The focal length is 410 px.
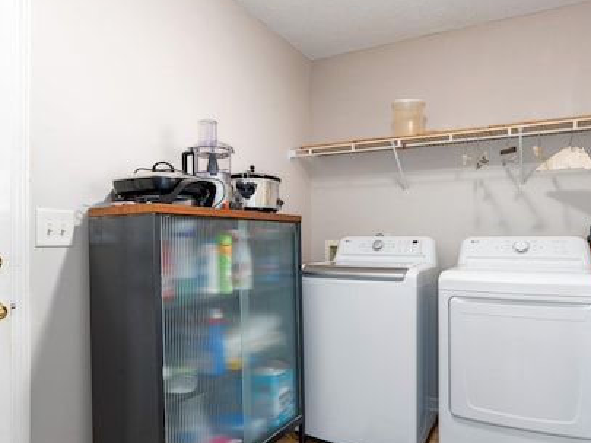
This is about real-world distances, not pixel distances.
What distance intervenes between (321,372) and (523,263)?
3.98 ft

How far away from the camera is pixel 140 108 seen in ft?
6.10

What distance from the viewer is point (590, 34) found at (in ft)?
7.51

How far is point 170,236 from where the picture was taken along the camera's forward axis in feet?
4.74

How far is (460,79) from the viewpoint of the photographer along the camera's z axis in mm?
2627

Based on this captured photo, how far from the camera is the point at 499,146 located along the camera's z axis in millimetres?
2471

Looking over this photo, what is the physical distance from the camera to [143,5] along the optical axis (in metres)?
1.91

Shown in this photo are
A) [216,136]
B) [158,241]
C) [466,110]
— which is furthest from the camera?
[466,110]

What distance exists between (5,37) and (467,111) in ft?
7.68

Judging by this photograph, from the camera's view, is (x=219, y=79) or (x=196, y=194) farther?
(x=219, y=79)

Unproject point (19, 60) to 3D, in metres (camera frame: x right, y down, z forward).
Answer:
(-0.89, -0.52, 1.44)

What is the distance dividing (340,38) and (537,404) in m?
2.46

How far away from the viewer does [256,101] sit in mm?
2593

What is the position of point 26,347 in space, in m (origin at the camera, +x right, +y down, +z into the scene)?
(-0.89, 0.43, 1.41)

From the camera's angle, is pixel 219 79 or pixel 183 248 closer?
pixel 183 248

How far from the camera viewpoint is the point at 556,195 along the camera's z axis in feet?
7.53

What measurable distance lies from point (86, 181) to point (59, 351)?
0.63 metres

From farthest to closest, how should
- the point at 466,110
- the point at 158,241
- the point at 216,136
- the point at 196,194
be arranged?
the point at 466,110
the point at 216,136
the point at 196,194
the point at 158,241

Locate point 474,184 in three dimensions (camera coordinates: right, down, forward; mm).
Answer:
(1136, -230, 2520)

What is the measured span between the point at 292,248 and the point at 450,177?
120 centimetres

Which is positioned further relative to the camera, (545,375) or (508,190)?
(508,190)

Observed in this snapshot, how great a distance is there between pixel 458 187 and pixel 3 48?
2.30 meters

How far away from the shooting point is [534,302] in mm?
1634
